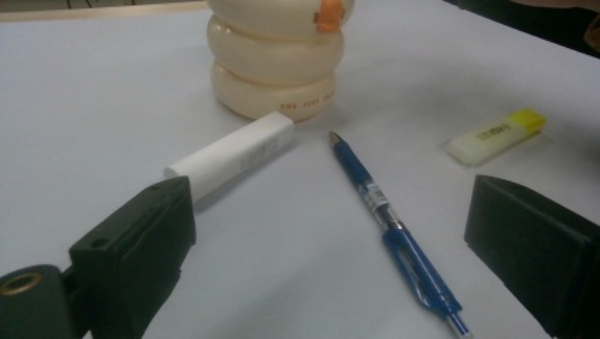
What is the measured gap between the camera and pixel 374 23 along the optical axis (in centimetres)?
44.4

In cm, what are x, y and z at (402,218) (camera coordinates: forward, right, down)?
(18.8, 6.3, 3.0)

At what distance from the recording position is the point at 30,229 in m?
0.15

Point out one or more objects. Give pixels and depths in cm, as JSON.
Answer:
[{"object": "white tube", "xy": [234, 154], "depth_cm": 18.2}, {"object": "blue pen", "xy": [389, 226], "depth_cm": 17.2}]

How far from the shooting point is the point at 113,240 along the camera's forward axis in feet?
0.20

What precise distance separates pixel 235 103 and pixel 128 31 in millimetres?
189

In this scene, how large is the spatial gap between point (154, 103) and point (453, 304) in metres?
0.24

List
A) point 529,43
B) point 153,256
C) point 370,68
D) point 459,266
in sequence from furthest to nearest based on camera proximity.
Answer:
point 529,43, point 370,68, point 459,266, point 153,256

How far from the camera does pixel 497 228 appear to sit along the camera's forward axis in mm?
78

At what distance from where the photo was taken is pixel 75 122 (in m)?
0.21

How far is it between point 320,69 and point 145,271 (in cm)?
18.2

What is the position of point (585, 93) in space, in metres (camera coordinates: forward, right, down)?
(0.359, 0.336, -0.090)

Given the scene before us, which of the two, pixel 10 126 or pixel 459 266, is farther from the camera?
pixel 10 126

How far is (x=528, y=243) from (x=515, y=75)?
395 millimetres

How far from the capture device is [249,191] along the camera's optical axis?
7.42 inches

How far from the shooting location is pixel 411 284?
15.4cm

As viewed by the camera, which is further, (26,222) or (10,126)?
(10,126)

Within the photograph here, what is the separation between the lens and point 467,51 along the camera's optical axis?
1.352ft
